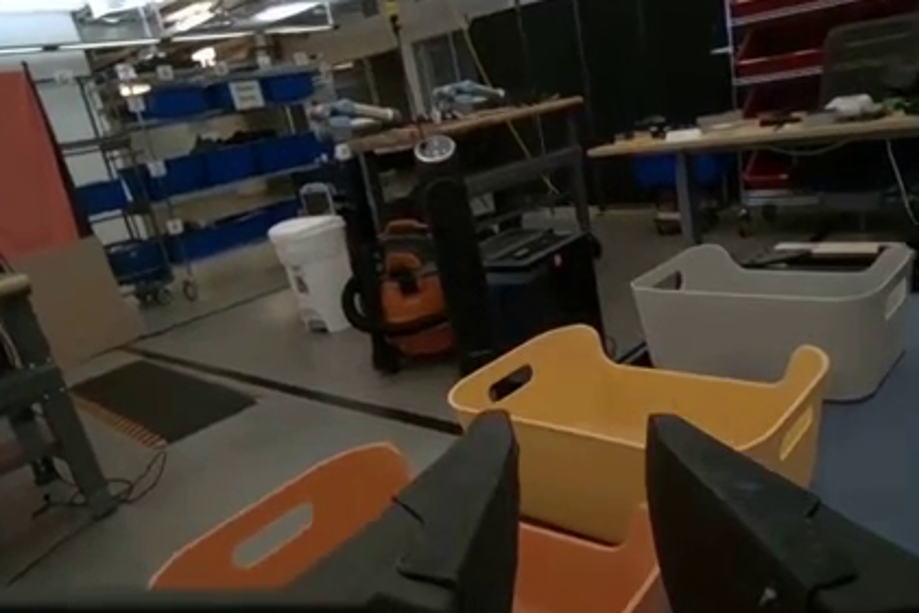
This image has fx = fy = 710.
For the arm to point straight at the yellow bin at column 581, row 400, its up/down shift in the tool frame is 17 cm down.
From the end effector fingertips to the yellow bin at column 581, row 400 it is 41 cm.
